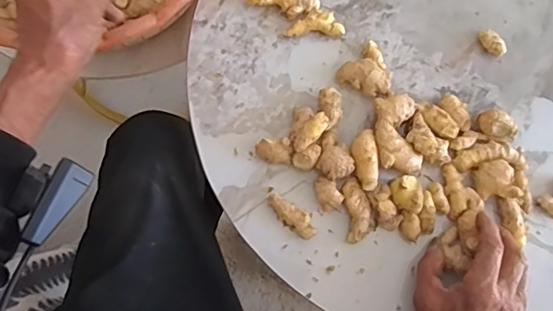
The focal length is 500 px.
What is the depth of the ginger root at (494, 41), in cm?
54.4
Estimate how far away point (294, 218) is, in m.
0.495
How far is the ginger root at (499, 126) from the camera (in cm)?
51.4
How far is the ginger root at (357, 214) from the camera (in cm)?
49.9
